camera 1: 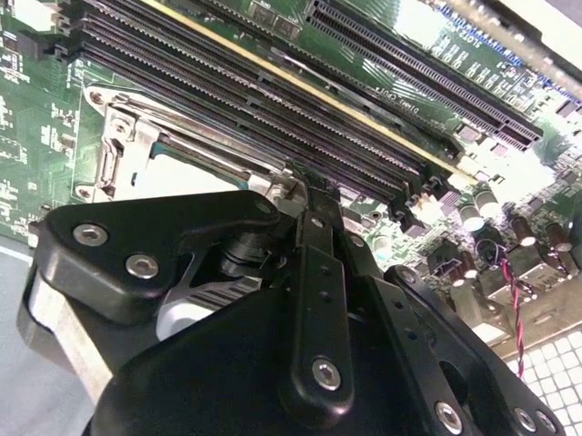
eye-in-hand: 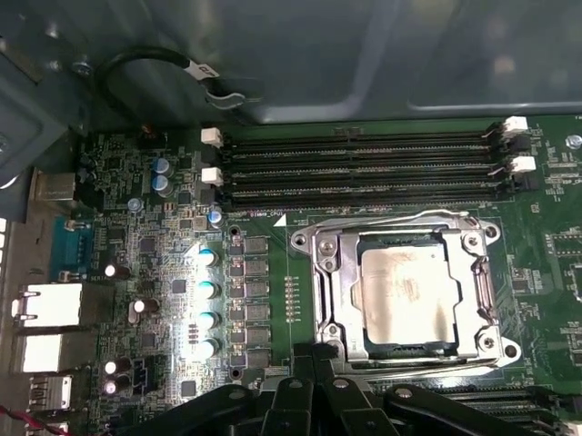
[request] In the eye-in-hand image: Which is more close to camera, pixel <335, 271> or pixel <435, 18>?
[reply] Pixel <435, 18> is in front.
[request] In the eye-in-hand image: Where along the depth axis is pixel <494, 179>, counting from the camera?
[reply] 0.179 metres from the camera.
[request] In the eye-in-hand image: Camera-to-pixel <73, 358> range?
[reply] 0.148 metres from the camera.
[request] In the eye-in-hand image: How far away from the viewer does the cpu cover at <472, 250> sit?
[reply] Roughly 0.170 metres from the viewpoint.
